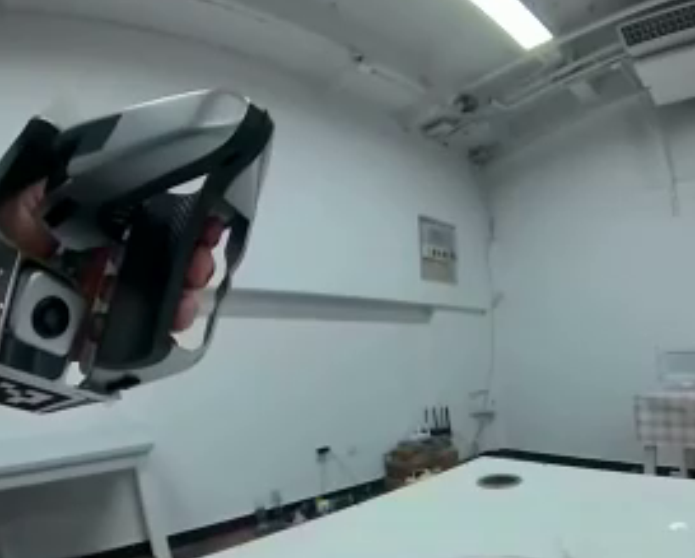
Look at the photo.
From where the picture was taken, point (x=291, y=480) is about 2.43 m away.
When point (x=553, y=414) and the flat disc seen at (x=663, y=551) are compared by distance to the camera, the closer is the flat disc seen at (x=663, y=551).
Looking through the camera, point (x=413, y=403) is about 3.03 m away.
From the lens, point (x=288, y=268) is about 2.68 m away.
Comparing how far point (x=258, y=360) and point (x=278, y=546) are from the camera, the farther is point (x=258, y=360).
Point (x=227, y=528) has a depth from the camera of 2.16 m.
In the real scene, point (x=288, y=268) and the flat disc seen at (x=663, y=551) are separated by 2.58 m, point to point.
